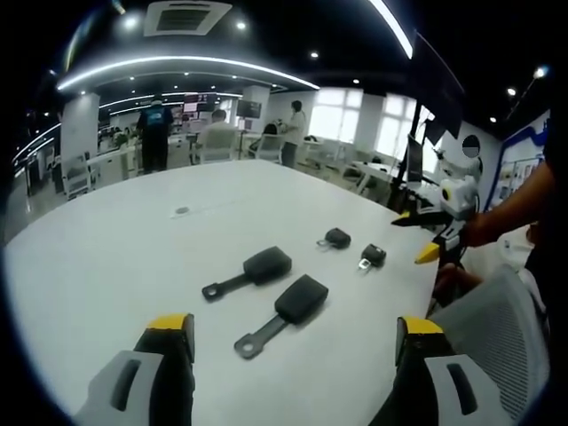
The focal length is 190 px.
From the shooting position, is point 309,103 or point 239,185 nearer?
point 239,185

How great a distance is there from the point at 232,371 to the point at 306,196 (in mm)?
619

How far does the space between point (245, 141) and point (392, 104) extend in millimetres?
3690

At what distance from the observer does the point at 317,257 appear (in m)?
0.39

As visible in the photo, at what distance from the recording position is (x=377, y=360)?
19.1cm

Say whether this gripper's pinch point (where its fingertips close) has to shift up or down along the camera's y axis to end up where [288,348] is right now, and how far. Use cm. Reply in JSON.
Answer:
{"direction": "down", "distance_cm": 9.6}

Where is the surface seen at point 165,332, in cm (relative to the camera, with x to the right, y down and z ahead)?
(-6.3, 5.2, 6.7)

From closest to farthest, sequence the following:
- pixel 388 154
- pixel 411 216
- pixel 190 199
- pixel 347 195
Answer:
pixel 411 216
pixel 190 199
pixel 347 195
pixel 388 154

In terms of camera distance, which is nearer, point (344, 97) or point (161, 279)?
point (161, 279)

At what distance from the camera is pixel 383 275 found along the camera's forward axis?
35.7 cm

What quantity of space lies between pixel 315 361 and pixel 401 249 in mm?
396

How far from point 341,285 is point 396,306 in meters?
0.11

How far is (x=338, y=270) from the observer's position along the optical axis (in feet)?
1.18

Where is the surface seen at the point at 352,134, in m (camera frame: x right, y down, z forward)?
(1.597, -2.480, 4.361)

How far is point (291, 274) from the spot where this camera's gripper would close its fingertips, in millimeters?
217

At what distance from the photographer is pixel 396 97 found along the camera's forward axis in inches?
128.95

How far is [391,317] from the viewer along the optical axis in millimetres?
261

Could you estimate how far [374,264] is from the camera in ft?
1.25

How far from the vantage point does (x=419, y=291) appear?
0.32m

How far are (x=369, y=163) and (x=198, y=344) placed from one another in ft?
9.34

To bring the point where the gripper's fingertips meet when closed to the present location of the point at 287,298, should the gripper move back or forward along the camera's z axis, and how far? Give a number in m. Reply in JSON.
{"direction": "forward", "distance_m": 0.137}

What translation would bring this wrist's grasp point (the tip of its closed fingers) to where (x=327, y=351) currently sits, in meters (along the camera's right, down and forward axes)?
(0.043, 0.104, 0.092)

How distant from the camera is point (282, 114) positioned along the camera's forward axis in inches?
220.08

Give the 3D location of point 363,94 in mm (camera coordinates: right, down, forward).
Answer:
(1882, -3545, 3802)

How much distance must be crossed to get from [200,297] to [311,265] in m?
0.21

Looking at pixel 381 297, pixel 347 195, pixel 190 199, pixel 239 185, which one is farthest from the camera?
pixel 347 195
